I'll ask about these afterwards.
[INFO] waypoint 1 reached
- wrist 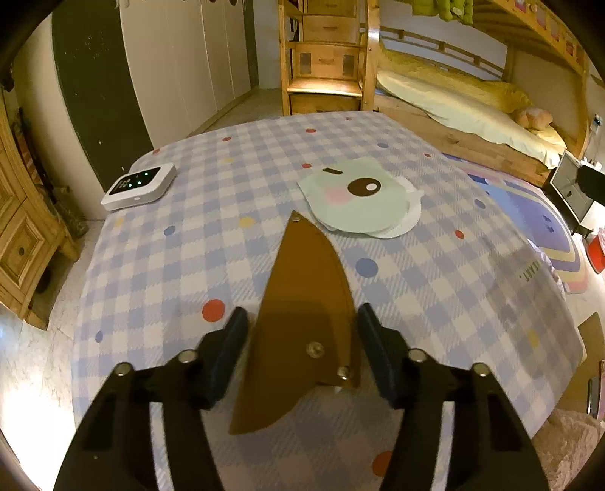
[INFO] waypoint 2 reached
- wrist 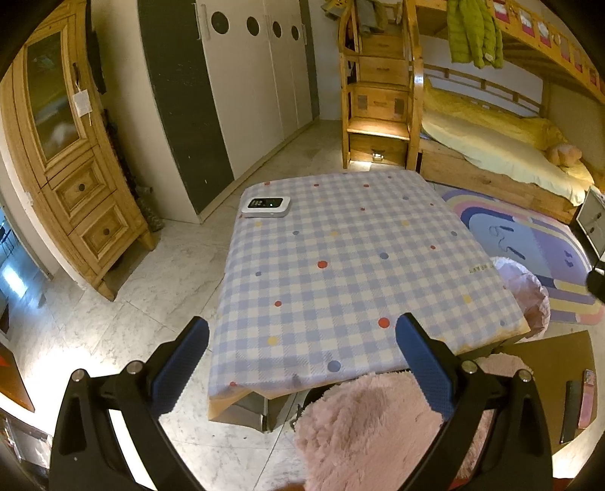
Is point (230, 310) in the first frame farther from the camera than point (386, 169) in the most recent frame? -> no
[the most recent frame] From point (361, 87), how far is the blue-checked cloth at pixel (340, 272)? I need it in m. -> 1.622
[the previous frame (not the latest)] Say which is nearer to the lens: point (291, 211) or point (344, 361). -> point (344, 361)
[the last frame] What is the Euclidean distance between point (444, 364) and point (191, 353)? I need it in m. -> 0.102
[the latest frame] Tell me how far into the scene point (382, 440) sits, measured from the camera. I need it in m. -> 0.157
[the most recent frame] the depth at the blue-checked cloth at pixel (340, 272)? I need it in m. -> 0.340
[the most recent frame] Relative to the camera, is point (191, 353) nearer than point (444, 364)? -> no
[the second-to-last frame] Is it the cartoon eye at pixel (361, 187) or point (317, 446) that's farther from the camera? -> cartoon eye at pixel (361, 187)
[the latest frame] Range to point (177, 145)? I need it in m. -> 0.900
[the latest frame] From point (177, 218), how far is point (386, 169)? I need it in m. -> 1.390
